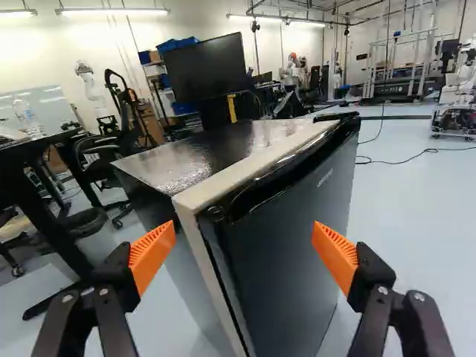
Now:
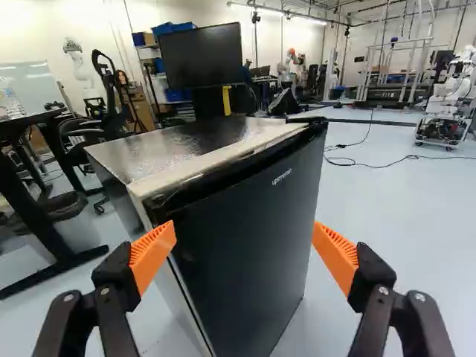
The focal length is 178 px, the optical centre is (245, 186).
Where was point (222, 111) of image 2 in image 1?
[228, 120]
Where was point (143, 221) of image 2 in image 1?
[189, 234]
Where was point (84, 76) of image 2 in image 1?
[96, 96]
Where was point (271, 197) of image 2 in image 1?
[315, 201]
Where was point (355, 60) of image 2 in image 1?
[358, 58]
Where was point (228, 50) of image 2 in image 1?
[231, 59]
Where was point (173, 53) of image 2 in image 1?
[178, 68]
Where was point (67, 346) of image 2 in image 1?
on the gripper
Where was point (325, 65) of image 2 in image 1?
[327, 66]
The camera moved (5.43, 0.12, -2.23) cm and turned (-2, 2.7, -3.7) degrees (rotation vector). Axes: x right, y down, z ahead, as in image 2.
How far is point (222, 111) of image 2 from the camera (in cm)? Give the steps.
Match in image 1: (228, 120)
Lens distortion: small
Corrected for the turn = (228, 120) rotated by (2, -2.7, 3.7) degrees = (224, 111)
Shift in x = 224 − 222 = 2 px, too small to triangulate
Depth ≈ 396.3 cm
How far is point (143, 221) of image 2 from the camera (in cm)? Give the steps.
Match in image 1: (189, 234)
Lens distortion: small
Corrected for the turn = (189, 234) rotated by (2, -2.7, 3.7) degrees = (177, 224)
Shift in x = 177 − 143 = 34 px
Pixels from centre = 177 − 245 = -68 px
Depth = (focal length × move right − pixels from centre × move ahead) / shift = (178 × 5.43 − (-68) × (-2.23)) / 34 = (966.54 − 151.64) / 34 = 814.9 / 34 = 24.0 cm
